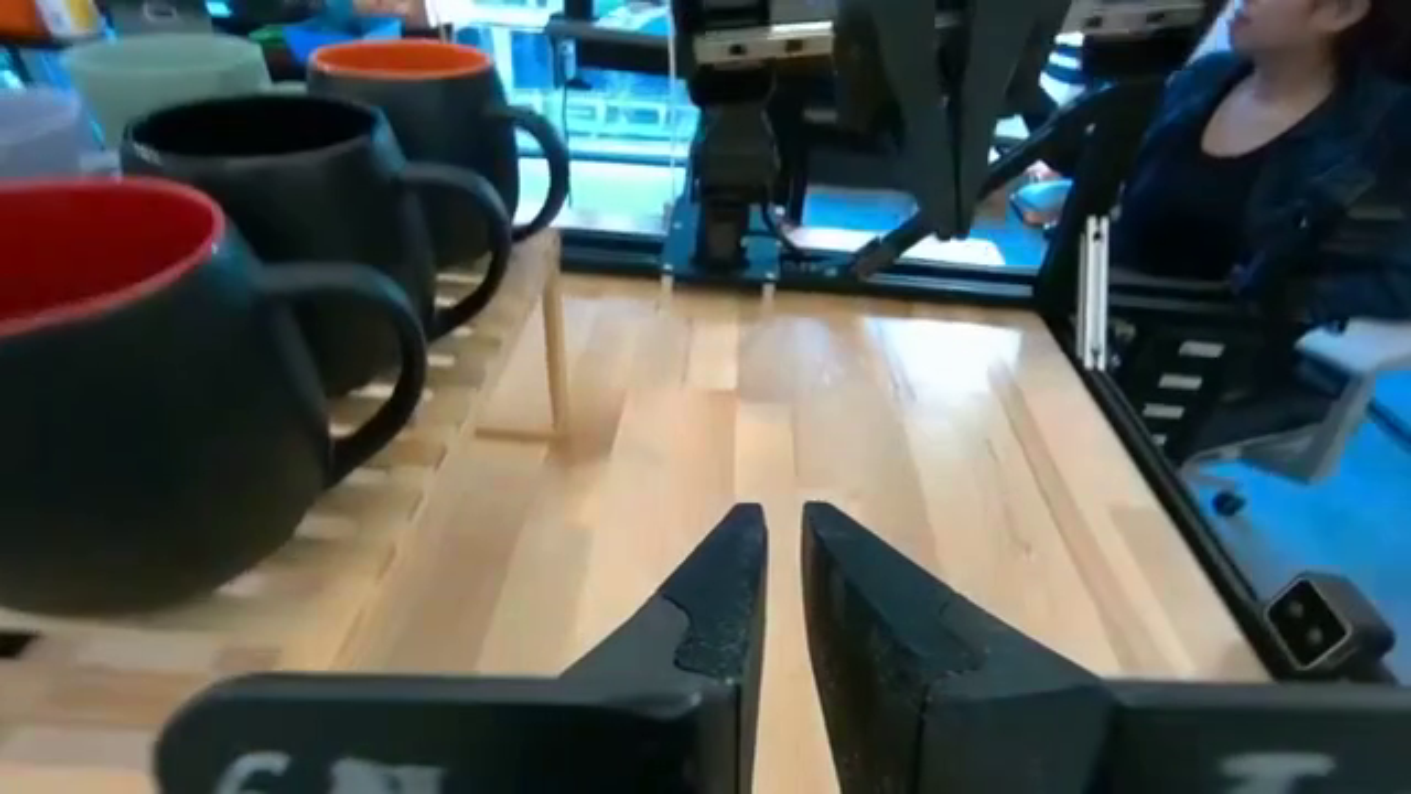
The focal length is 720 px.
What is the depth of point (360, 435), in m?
0.246
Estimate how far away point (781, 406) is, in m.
0.611
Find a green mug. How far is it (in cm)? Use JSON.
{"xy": [139, 73], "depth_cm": 34.0}
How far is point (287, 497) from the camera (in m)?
0.210
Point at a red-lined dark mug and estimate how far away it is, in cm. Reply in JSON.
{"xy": [173, 455], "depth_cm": 17.4}
